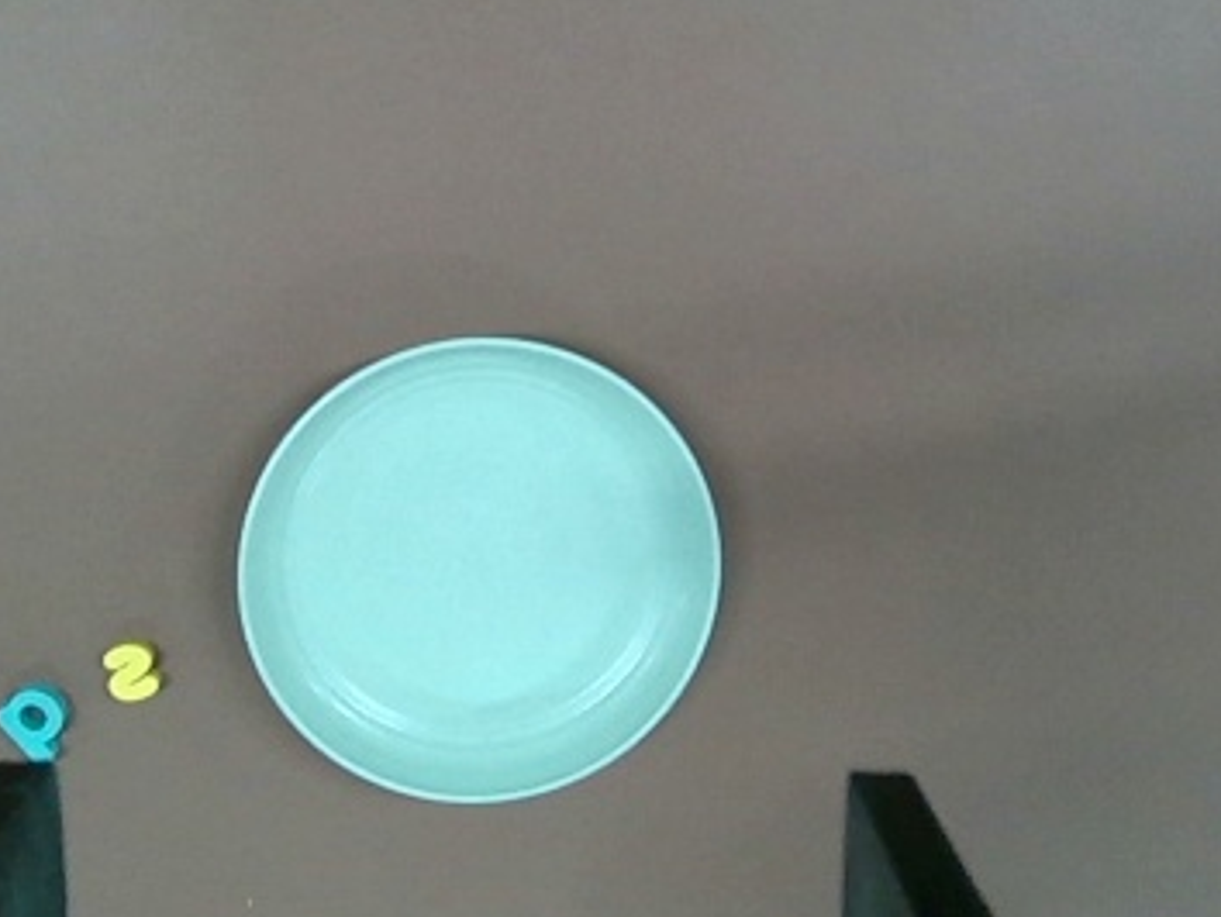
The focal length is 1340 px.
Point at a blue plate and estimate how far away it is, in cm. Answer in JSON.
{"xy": [481, 553], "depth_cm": 57.0}
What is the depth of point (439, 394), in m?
0.556
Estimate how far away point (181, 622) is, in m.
0.564
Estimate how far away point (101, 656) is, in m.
0.562
